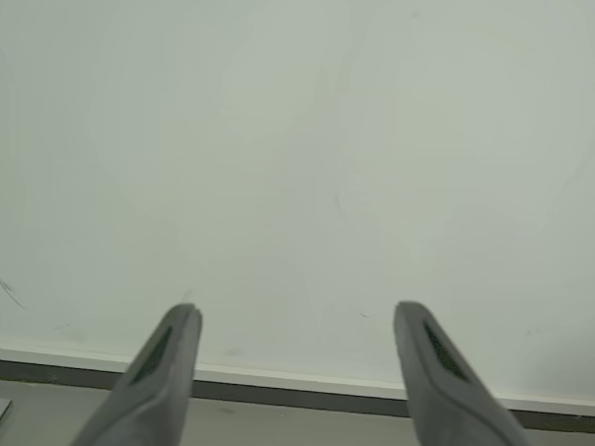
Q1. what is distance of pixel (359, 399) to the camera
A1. 80 centimeters

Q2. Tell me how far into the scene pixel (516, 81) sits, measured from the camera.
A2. 63 centimeters

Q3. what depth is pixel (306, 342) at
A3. 76 centimeters

